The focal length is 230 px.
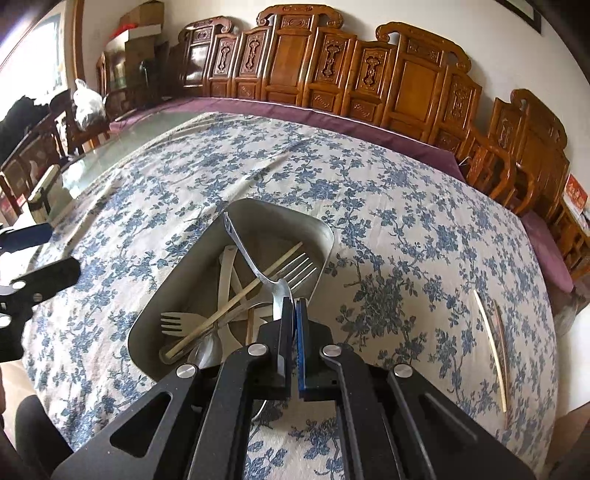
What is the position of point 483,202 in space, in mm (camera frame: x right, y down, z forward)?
(500, -124, 434)

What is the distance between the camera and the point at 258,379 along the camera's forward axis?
0.07 meters

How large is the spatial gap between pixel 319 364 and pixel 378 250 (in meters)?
0.24

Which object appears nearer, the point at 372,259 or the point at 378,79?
the point at 372,259

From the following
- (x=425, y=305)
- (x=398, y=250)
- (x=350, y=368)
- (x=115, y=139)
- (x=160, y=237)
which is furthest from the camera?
(x=115, y=139)

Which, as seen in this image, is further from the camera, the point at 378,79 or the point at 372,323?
the point at 378,79

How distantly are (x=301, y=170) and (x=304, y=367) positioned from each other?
375 mm

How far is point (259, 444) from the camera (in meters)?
0.14

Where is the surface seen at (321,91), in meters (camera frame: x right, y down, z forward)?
(0.150, -0.843, 0.996)

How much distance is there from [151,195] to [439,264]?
0.48 m

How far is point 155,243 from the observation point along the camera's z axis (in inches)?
10.46

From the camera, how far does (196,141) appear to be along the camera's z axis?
0.47m

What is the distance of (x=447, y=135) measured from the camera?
0.86m

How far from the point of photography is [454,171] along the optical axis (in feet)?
2.50

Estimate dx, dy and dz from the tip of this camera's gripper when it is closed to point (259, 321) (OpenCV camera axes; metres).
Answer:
(-0.033, 0.030, 0.074)

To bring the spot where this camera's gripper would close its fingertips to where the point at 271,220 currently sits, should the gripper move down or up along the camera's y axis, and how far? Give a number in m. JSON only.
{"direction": "up", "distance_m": 0.070}

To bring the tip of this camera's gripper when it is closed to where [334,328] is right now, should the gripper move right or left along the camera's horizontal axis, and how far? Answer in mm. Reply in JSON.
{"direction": "right", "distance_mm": 40}

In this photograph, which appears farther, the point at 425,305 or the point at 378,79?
the point at 378,79

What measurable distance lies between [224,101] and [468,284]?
142.7 cm

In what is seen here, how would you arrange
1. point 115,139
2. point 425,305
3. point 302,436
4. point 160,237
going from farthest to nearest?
point 115,139, point 160,237, point 425,305, point 302,436

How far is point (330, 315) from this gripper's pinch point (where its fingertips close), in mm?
110

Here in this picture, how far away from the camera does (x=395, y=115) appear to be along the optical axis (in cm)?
93.0

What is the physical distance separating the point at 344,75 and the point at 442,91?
52.2 centimetres

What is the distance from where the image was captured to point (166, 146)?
454mm

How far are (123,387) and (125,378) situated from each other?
11 mm

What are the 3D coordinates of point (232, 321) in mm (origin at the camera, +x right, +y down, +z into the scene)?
(-57, 67, 199)

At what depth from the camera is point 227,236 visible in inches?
10.15
